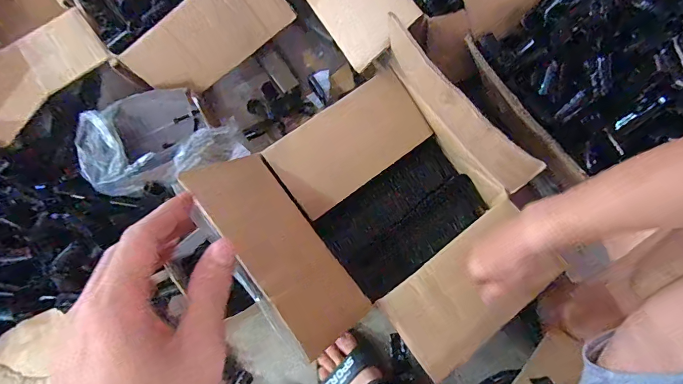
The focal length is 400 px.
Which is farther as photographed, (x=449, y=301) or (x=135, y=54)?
(x=135, y=54)

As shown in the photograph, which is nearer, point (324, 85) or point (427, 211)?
point (427, 211)

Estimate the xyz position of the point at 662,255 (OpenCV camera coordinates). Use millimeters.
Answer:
(372, 73, 433)

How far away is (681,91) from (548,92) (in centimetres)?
16.8

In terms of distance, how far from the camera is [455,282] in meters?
0.571

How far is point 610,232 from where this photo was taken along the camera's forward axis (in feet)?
1.153

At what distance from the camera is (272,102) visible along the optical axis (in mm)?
816

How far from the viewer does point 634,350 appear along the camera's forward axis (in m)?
0.404

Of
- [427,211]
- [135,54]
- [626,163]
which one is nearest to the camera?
[626,163]

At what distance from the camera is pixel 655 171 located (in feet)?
1.066

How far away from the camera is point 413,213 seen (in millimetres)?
691

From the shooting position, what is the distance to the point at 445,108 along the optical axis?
1.954 feet

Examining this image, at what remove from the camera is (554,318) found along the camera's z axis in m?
0.599

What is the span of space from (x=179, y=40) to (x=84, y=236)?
390 mm

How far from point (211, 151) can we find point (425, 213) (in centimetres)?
42.1

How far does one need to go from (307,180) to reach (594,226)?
425 mm

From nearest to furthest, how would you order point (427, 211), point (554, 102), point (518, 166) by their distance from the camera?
point (518, 166) → point (554, 102) → point (427, 211)

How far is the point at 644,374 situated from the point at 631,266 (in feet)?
0.464

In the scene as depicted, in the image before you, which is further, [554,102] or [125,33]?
[125,33]

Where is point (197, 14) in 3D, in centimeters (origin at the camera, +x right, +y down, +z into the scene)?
(-26.5, -32.8, 76.4)

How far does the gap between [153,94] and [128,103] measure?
0.051 meters

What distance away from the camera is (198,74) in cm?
83.4

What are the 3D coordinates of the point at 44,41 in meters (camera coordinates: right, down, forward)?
(-0.515, -0.262, 0.737)
